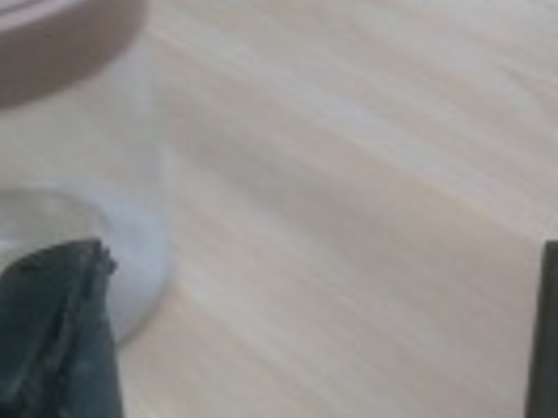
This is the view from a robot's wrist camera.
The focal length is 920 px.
- Between the surface at 23,171 and the surface at 513,149, what's closest to the camera?
= surface at 23,171
- how far away is the surface at 57,289 from the camera in this shot
Report lengths in centimetres. Round it. Digits only.
= 9
- Find the depth of the surface at 429,403. Report lengths in centimetres. Round it. Digits only.
= 21
- how far away is the surface at 259,35 from the camera in this shot
Report lengths in centimetres. Round it. Digits only.
= 34
- For this image, determine the depth of the surface at 407,268. Report lengths in centimetres. Round it. Digits only.
= 24
- How much is the distance from the surface at 513,149 to the surface at 14,128, in centimetres? Round it. Digits only.
= 17
- Taking depth into account, what's the distance between the surface at 57,289 and the surface at 259,35, in centimetres? Round it. Digits only.
= 26
- distance from camera to the surface at 14,128, in centimetres? Round it. Digits only.
= 17
